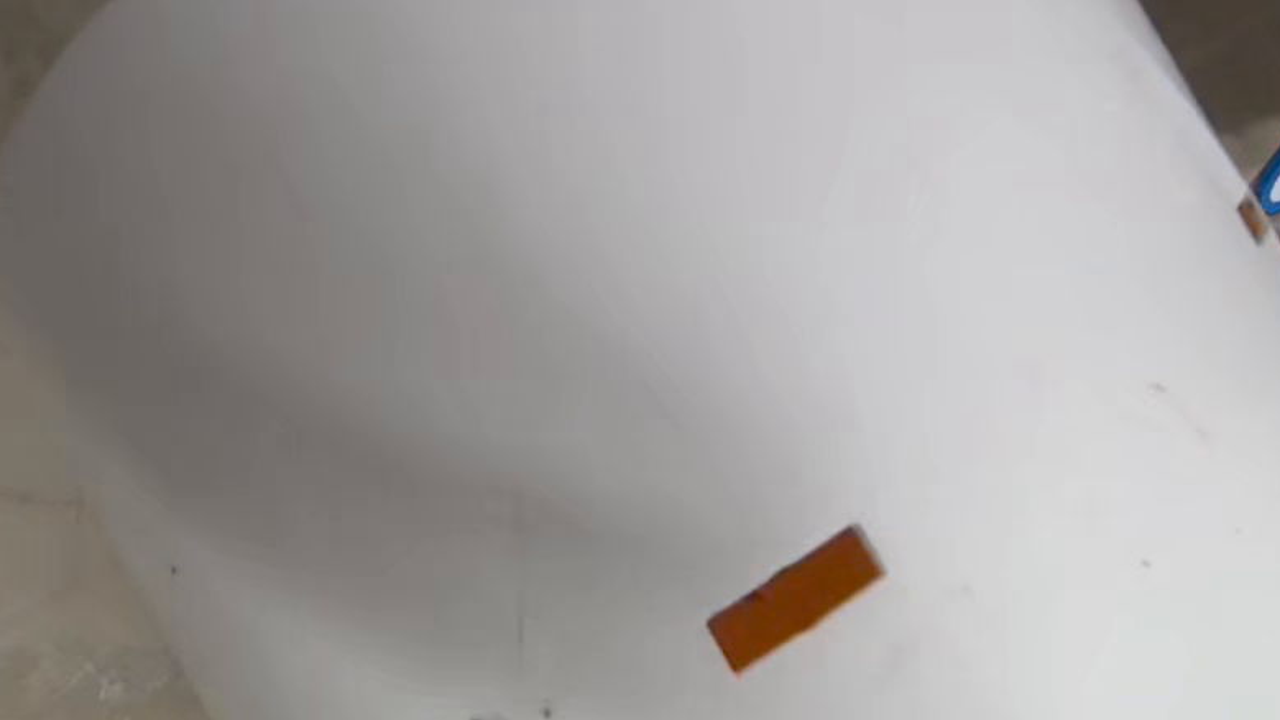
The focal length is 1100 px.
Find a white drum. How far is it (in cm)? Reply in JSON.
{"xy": [623, 203], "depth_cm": 14.0}
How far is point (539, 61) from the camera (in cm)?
14.0
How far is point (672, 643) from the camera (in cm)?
13.9
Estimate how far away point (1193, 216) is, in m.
0.171
